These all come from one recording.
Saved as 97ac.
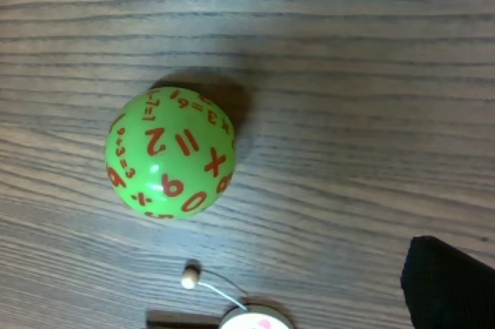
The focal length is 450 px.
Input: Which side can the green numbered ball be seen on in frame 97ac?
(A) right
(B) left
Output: (B)
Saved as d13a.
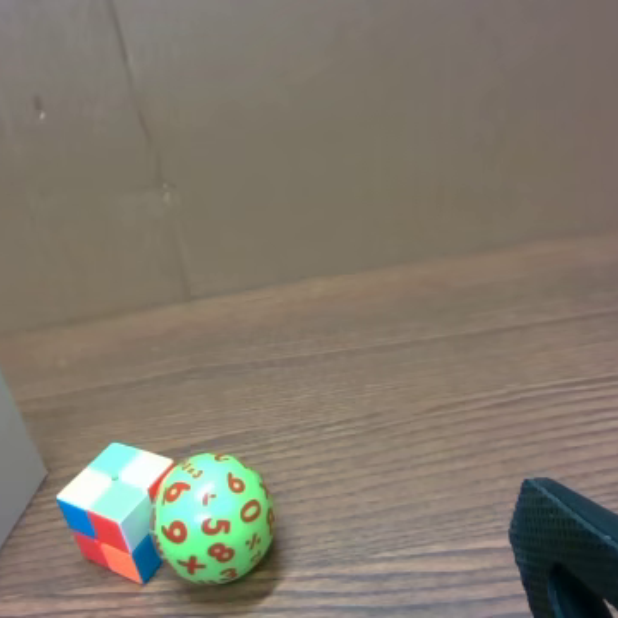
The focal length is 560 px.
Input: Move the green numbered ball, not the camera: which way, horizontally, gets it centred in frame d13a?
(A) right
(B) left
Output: (A)
